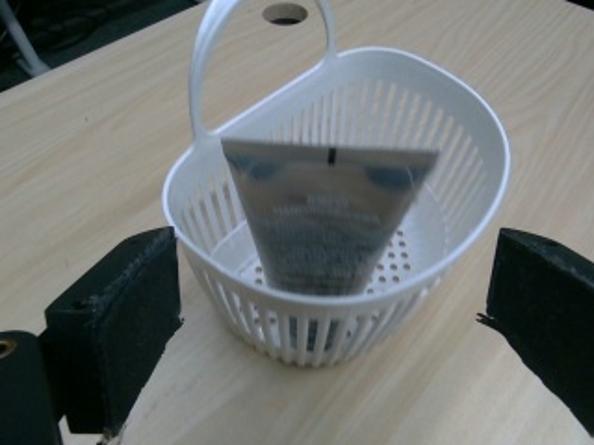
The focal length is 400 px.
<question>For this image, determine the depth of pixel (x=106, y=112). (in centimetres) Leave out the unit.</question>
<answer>34.4</answer>
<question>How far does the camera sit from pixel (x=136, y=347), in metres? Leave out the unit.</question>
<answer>0.077</answer>
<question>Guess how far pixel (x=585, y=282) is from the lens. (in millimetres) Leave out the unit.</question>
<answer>72</answer>
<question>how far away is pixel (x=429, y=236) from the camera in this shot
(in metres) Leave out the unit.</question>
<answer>0.257</answer>
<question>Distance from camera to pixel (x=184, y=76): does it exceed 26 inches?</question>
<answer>No</answer>
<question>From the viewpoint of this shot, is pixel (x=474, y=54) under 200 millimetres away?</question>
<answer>No</answer>
